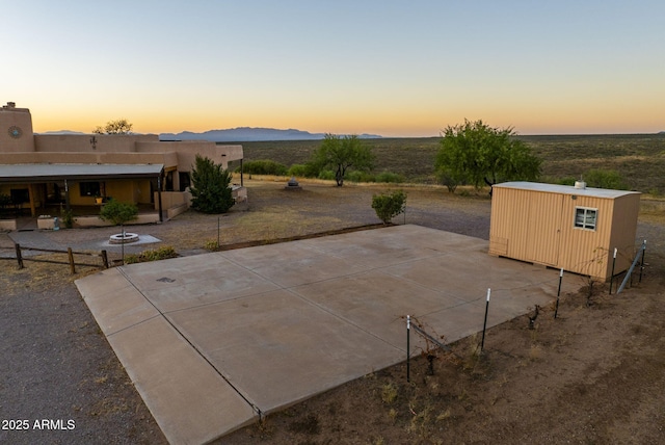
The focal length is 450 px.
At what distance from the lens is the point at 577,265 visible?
1284 centimetres

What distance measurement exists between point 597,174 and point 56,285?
35495 millimetres

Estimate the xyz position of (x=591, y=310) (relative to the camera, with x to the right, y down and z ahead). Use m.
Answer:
(5.84, 1.98, 10.17)

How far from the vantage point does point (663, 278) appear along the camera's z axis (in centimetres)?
1255

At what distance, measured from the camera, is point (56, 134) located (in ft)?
90.0

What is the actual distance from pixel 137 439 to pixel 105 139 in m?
26.9

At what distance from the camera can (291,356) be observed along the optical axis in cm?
801

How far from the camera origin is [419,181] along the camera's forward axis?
173 feet

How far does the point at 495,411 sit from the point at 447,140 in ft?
97.9

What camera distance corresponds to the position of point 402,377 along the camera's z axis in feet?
23.9

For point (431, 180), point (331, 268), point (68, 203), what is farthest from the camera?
point (431, 180)

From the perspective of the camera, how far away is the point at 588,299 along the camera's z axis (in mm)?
10562

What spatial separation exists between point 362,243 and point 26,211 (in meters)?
18.5

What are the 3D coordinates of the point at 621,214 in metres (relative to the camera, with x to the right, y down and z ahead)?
(7.97, -0.21, 12.43)

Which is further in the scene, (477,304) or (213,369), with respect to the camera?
(477,304)

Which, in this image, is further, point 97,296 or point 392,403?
point 97,296

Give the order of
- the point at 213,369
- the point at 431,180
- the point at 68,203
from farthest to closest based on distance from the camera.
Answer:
the point at 431,180
the point at 68,203
the point at 213,369

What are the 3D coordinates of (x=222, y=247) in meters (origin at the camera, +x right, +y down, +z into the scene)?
(-3.97, 0.92, 16.36)

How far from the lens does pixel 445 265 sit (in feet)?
45.7

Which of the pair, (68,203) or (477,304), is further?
(68,203)

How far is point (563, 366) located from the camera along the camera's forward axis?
24.8ft

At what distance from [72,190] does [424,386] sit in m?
24.8

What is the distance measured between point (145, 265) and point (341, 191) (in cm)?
2373
